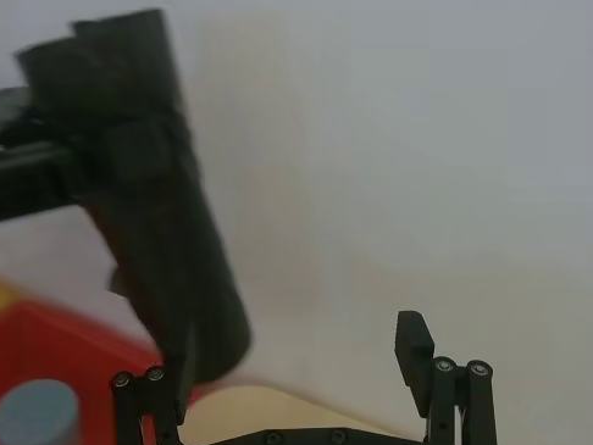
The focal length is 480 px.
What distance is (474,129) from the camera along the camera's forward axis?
225 millimetres

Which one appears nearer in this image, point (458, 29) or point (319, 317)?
point (458, 29)

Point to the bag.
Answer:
[159,212]

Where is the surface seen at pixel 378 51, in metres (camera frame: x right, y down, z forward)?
(0.038, -0.080, 0.226)

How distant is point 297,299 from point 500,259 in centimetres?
12.3

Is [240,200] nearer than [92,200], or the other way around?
[92,200]

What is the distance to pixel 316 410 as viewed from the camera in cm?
32.2

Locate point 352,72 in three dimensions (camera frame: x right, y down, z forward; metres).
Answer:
(0.027, -0.073, 0.235)

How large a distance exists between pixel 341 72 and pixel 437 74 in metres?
0.05

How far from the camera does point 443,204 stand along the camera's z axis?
247 mm

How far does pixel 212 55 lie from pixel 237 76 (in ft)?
0.06

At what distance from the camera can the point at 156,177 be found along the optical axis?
16.5cm

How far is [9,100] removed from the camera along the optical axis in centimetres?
18.0

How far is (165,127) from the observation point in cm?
16.3

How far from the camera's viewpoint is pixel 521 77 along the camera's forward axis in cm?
20.8

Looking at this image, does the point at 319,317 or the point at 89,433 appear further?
the point at 89,433

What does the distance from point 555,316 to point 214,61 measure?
224mm

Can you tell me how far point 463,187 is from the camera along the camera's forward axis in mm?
240
